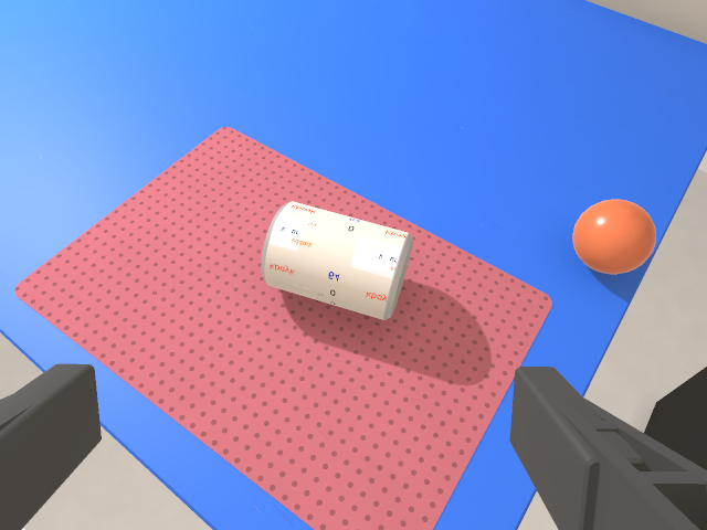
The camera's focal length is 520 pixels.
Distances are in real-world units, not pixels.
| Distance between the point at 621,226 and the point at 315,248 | 25.5 centimeters |
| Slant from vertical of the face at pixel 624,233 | 54 degrees |
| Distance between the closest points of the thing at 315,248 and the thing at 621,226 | 15.0 centimeters |
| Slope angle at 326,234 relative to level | 8 degrees |
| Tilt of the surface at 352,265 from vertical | 54 degrees |
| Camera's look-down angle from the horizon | 55 degrees |
